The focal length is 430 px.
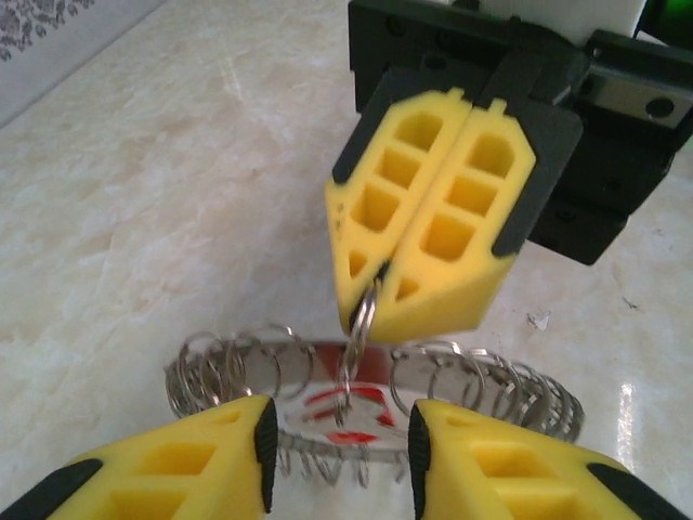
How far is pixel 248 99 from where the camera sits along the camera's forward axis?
47.1 cm

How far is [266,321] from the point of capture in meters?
0.299

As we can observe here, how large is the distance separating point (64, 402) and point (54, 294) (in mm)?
99

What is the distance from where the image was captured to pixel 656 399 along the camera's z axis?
237 millimetres

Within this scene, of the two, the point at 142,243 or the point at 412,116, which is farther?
the point at 142,243

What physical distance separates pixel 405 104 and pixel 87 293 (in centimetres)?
31.6

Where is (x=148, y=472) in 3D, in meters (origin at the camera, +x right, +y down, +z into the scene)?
(-0.030, 0.033, 0.066)

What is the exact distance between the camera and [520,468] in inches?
2.81

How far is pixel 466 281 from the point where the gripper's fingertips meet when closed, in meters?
0.041

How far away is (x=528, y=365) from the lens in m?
0.253

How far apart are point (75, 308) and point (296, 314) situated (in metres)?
0.175

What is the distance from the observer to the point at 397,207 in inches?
4.18

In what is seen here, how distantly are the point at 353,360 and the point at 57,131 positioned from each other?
0.524m

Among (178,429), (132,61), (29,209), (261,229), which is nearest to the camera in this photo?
(178,429)

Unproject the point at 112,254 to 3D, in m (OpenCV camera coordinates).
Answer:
(-0.190, -0.008, 0.354)

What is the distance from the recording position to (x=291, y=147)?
0.410 metres

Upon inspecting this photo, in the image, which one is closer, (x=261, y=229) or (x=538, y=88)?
(x=538, y=88)

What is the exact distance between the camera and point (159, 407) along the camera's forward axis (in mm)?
269

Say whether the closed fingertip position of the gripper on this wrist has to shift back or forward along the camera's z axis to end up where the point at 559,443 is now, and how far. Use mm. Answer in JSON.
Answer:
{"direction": "back", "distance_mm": 23}

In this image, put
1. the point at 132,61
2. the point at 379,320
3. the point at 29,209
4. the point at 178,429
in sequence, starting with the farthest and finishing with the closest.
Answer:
the point at 132,61 > the point at 29,209 > the point at 379,320 > the point at 178,429

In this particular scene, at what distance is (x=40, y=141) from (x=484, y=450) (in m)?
0.561

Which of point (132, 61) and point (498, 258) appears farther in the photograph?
point (132, 61)

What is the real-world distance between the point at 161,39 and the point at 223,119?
24.4 centimetres

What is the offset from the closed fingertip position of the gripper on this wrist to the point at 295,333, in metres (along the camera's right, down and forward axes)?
(-0.031, 0.013, 0.197)

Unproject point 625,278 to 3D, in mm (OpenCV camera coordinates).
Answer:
(192, 10, 284)

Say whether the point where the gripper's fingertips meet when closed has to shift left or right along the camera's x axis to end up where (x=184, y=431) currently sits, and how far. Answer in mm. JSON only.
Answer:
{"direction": "left", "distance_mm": 28}

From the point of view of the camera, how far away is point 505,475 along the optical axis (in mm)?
74
